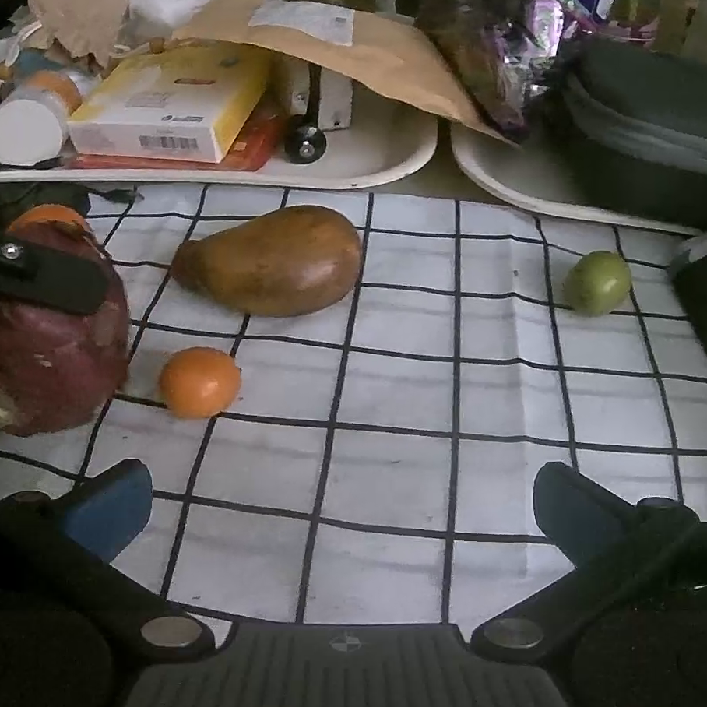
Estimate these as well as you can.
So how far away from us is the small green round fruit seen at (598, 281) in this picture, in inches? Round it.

Approximately 10 in.

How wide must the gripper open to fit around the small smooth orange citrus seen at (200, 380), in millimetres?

Looks like 33 mm.

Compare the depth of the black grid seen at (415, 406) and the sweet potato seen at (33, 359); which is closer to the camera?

The nearer one is the sweet potato.

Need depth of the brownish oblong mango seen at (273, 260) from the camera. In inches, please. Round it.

Somewhere near 9 in.

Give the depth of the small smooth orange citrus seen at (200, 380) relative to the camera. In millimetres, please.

I'd say 212 mm.

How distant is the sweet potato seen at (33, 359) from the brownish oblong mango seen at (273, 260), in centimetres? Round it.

Close to 11 cm.

